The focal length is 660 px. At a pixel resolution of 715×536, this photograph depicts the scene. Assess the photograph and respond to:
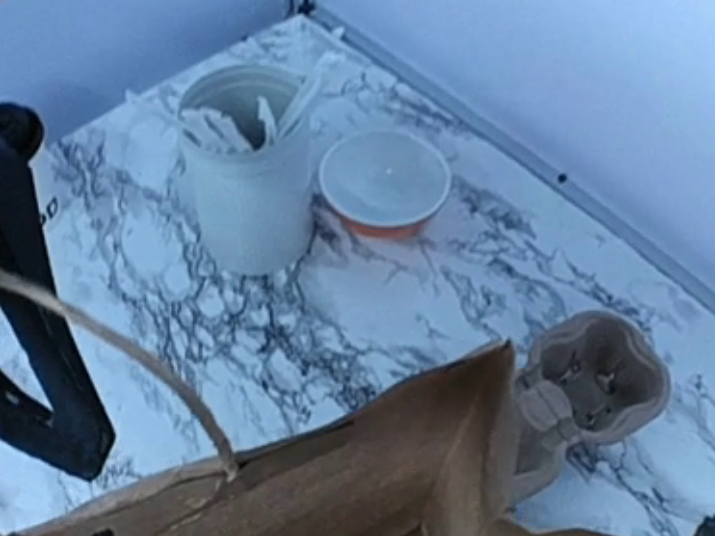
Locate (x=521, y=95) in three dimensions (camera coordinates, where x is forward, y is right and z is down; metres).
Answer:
(0.680, 0.174, -0.184)

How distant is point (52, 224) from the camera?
61.7 centimetres

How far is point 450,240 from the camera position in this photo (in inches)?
24.36

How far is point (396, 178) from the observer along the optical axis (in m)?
0.614

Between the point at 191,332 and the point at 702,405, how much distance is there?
0.449 meters

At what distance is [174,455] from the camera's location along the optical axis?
0.492 m

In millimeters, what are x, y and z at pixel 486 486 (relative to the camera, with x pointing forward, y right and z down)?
(202, 40, 70)

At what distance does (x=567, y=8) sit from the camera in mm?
569

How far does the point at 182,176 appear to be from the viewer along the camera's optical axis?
657mm

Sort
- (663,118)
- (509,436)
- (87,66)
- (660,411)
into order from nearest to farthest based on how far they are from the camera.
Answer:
1. (509,436)
2. (660,411)
3. (663,118)
4. (87,66)

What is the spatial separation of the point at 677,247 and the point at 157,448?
0.523 m

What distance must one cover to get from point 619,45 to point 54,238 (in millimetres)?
566

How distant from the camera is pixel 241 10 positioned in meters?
0.826

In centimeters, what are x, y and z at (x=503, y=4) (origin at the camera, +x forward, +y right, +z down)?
(62.5, 14.6, -26.6)

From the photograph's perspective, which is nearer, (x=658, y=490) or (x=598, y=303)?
(x=658, y=490)

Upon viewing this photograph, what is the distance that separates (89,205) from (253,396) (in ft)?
0.888

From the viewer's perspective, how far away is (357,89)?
73.9 centimetres

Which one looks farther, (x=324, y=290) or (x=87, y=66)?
(x=87, y=66)

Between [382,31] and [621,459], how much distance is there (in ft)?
1.872

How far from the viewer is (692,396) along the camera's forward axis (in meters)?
0.527

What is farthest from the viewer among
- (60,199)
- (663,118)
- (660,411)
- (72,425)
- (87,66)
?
(87,66)

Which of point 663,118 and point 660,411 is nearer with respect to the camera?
point 660,411

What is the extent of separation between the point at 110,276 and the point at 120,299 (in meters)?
0.028
